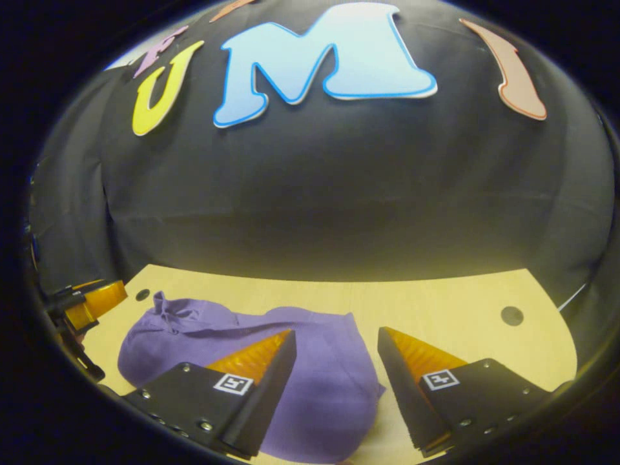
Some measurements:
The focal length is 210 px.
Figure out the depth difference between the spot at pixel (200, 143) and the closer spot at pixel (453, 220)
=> The spot at pixel (200, 143) is farther by 2.1 inches.
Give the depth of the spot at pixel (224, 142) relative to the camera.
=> The spot at pixel (224, 142) sits about 12.3 inches away.
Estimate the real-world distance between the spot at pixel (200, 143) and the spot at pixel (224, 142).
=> I'd say 2.6 inches.
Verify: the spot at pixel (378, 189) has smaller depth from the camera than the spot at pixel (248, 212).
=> Yes
